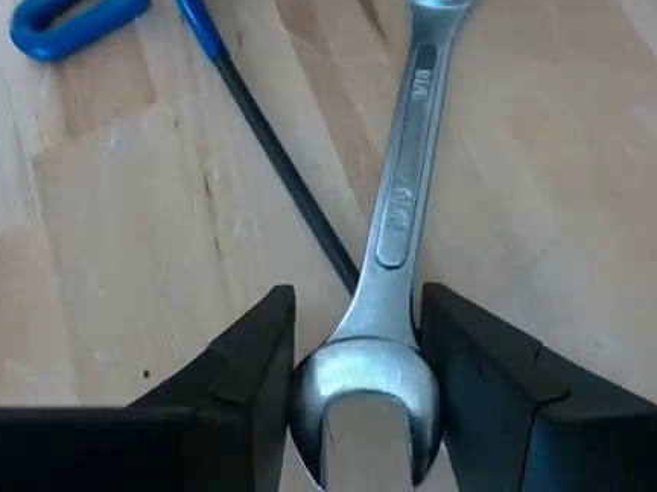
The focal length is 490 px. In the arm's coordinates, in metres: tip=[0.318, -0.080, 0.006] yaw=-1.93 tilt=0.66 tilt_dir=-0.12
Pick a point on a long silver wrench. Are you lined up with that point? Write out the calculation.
Long silver wrench: pixel (402, 205)
Spot straight below the gripper: (366, 308)
Offset right in the picture: about 0.009 m
Offset up in the picture: about 0.026 m
Picture right, in the arm's axes = (cos(yaw), sin(yaw)) = (cos(-1.93), sin(-1.93)) = (-0.352, -0.936)
Picture up, in the arm's axes = (-sin(yaw), cos(yaw)) = (0.936, -0.352)
Move = offset right * picture right + offset up * picture up = 0.009 * (-0.352, -0.936) + 0.026 * (0.936, -0.352) = (0.021, -0.018) m
Goal = tip + move = (0.318, -0.080) + (0.021, -0.018) = (0.339, -0.098) m
Length of the move = sqrt(0.021^2 + (-0.018)^2) = 0.028 m
Lined up (within 0.02 m)? 0.028 >= 0.02, so no
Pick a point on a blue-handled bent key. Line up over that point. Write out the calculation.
Blue-handled bent key: pixel (81, 20)
Spot straight below the gripper: (366, 308)
Offset right in the picture: about -0.088 m
Offset up in the picture: about 0.092 m
Picture right, in the arm's axes = (cos(yaw), sin(yaw)) = (cos(-1.93), sin(-1.93)) = (-0.352, -0.936)
Picture up, in the arm's axes = (-sin(yaw), cos(yaw)) = (0.936, -0.352)
Move = offset right * picture right + offset up * picture up = -0.088 * (-0.352, -0.936) + 0.092 * (0.936, -0.352) = (0.117, 0.050) m
Goal = tip + move = (0.318, -0.080) + (0.117, 0.050) = (0.435, -0.030) m
Length of the move = sqrt(0.117^2 + 0.050^2) = 0.127 m
Lined up before moving (within 0.02 m)? 0.127 >= 0.02, so no
